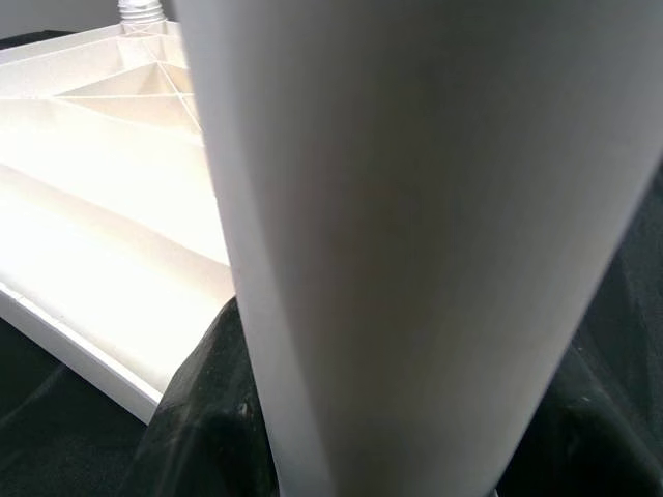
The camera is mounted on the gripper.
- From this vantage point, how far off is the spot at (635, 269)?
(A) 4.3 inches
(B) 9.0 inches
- B
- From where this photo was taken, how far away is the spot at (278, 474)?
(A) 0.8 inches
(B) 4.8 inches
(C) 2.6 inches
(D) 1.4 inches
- C
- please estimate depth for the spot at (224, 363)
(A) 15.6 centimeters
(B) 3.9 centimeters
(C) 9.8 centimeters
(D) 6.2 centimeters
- D
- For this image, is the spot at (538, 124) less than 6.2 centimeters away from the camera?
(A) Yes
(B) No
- A
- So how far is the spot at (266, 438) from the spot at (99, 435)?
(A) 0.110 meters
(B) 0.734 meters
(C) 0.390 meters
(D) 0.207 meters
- A
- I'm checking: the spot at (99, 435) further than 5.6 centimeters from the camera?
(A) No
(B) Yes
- B
